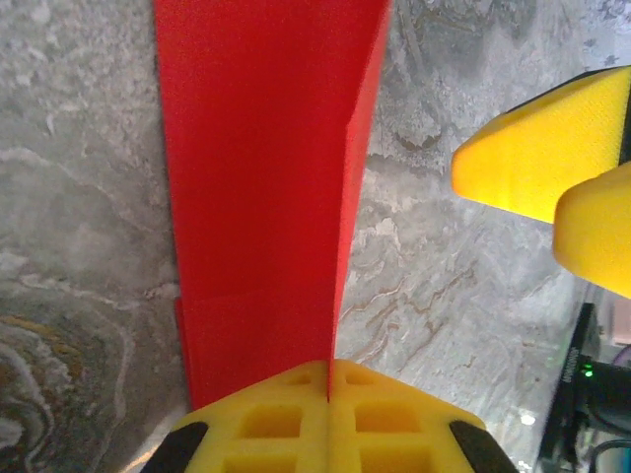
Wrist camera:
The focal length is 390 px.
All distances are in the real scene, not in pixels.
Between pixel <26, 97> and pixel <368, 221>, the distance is 4 in.
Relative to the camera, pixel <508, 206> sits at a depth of 5 in.
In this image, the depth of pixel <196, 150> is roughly 4 in.
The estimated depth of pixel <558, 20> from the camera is 14 in.
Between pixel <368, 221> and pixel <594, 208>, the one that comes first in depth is pixel <594, 208>.
